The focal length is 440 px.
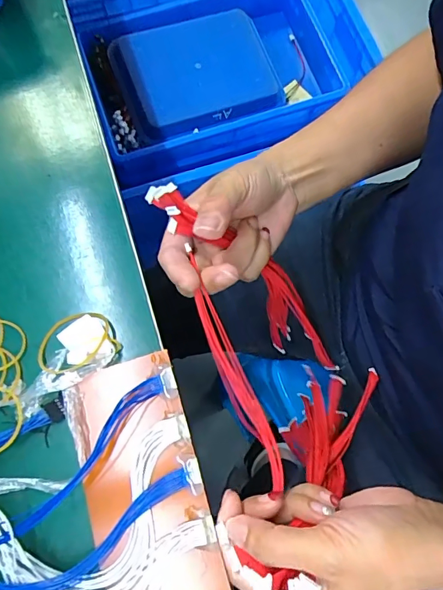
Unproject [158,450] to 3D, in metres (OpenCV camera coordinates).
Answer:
(-0.040, 0.100, 0.280)

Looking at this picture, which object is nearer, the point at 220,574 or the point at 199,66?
the point at 220,574

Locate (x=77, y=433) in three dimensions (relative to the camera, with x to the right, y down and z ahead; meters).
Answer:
(-0.091, 0.088, 0.276)

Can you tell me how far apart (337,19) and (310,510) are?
2.820 ft

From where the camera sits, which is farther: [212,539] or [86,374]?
[86,374]

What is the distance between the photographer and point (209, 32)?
2.608 ft

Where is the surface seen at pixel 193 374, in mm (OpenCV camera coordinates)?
(-60, 175, 954)

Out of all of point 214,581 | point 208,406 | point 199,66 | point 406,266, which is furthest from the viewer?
point 208,406

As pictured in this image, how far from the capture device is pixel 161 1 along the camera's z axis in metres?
0.788

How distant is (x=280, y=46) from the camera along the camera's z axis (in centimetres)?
85.1

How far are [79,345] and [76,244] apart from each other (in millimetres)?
81

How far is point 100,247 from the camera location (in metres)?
0.334

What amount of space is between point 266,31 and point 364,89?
1.849 ft

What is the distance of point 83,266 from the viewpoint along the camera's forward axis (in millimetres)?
331

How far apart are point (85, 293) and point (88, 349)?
0.048m

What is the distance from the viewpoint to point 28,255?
1.093ft

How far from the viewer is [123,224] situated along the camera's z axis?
0.339 m

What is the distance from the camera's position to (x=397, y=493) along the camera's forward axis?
11.12 inches

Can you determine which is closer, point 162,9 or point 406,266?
point 406,266

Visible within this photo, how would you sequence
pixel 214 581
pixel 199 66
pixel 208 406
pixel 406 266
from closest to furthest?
pixel 214 581 < pixel 406 266 < pixel 199 66 < pixel 208 406

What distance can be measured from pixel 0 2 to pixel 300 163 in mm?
304

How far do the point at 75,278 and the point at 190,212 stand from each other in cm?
10.3

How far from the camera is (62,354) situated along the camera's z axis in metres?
0.299
